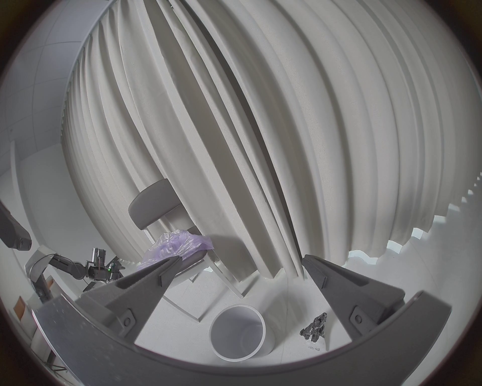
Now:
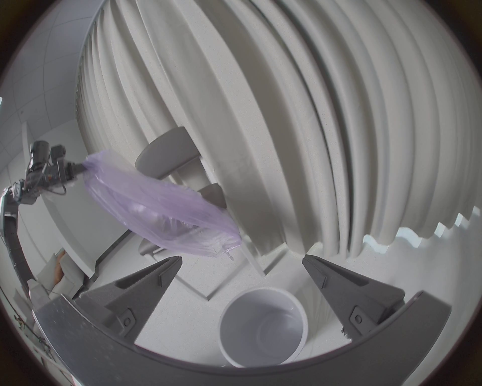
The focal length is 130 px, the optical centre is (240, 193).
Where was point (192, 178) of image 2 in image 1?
[178, 220]
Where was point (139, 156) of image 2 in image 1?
[131, 204]
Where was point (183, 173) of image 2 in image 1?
[170, 217]
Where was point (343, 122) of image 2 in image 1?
[282, 195]
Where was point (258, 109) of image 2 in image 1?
[224, 188]
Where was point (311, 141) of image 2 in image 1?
[261, 209]
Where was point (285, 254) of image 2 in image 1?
[258, 279]
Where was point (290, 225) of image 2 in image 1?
[257, 258]
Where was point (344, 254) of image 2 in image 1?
[301, 276]
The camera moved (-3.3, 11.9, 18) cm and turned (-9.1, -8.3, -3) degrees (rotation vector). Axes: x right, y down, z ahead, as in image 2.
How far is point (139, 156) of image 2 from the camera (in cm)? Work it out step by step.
Same point in image 1: (131, 204)
Lens distortion: too large to triangulate
Depth ≈ 58.7 cm
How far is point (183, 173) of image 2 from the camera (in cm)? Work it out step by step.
Same point in image 1: (170, 217)
Lens distortion: too large to triangulate
Depth ≈ 71.1 cm
